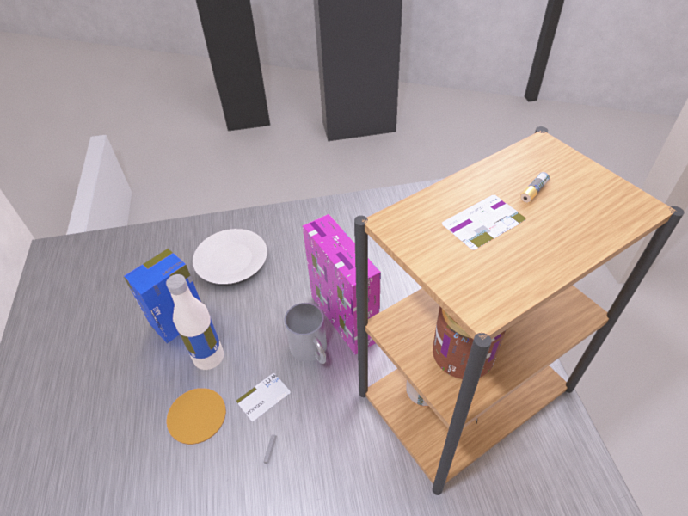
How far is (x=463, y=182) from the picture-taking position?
0.66 meters

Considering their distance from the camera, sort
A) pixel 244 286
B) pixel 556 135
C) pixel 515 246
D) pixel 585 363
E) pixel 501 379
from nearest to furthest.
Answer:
1. pixel 515 246
2. pixel 501 379
3. pixel 585 363
4. pixel 244 286
5. pixel 556 135

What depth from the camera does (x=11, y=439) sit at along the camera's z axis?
2.983 ft

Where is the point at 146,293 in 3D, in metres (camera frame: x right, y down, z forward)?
(-0.352, 0.064, 0.919)

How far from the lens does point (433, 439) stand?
2.857ft

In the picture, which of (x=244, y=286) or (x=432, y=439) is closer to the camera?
(x=432, y=439)

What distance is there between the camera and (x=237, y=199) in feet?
7.96

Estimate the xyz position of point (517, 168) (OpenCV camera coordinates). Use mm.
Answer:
(225, -117, 671)

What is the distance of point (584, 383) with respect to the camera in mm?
1744

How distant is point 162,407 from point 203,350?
12.7 cm

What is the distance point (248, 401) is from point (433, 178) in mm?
1777

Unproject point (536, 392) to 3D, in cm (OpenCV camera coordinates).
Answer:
(34.3, 24.0, 92.0)

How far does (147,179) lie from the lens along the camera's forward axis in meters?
2.55

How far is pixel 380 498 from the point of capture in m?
0.82

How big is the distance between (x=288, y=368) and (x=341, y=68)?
5.938 feet

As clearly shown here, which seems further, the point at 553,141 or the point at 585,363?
the point at 585,363

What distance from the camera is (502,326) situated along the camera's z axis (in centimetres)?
51.0

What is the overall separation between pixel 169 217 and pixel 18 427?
1.54m

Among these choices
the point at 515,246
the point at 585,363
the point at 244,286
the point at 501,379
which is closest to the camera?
the point at 515,246

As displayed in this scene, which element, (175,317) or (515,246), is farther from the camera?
(175,317)

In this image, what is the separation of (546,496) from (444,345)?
1.162ft

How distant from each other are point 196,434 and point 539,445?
1.927 ft

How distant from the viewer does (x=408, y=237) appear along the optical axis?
59.4cm
